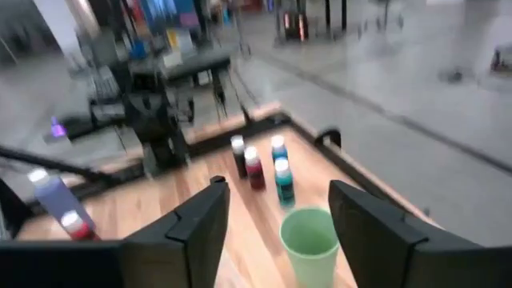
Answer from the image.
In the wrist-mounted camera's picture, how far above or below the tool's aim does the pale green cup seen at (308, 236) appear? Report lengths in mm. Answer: Down by 206 millimetres
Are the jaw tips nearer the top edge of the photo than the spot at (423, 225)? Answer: Yes
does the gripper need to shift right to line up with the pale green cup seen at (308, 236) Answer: Yes
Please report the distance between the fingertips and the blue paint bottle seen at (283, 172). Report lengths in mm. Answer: ~373 millimetres
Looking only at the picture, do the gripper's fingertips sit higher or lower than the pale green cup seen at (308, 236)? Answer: Higher
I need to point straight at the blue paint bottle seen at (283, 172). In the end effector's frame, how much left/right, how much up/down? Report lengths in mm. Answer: Right by 40 millimetres; down by 159 millimetres
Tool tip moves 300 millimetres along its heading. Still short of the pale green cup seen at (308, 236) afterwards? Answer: No
